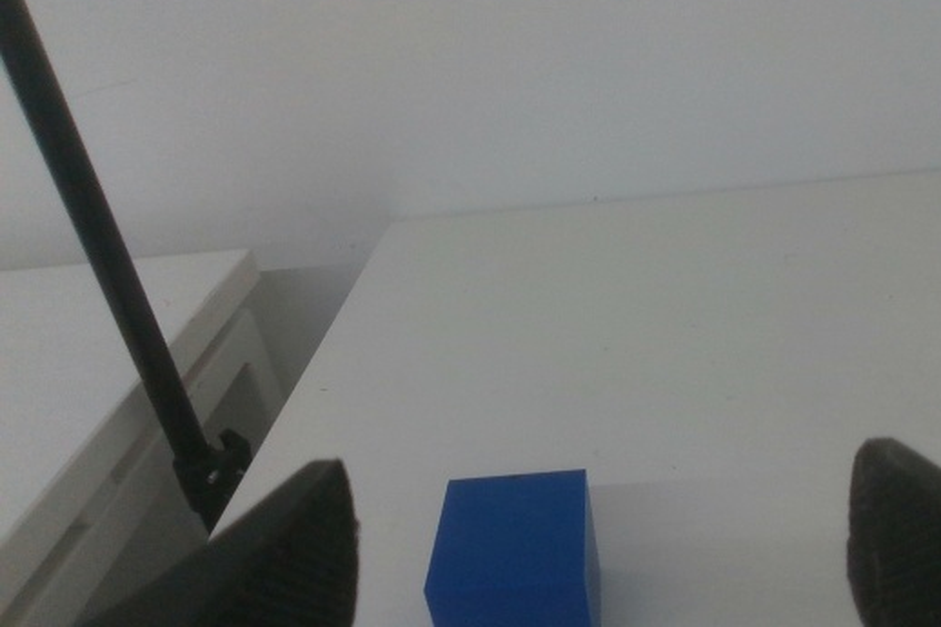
If the column index for the small deep-blue cube seen at (515, 575) were accidentally copied from the thin black rod seen at (22, 48), would it be too small or too large, with columns numbered left to right?
too small
Suppose a hand passes sideways just in front of the lens, blocking the thin black rod seen at (22, 48) earlier than the small deep-blue cube seen at (515, 575). From which side, right or left, did it enter?
left
If a gradient fades the image to black at its bottom edge, which of the small deep-blue cube seen at (515, 575) or the thin black rod seen at (22, 48) would be dimmed more?
the small deep-blue cube
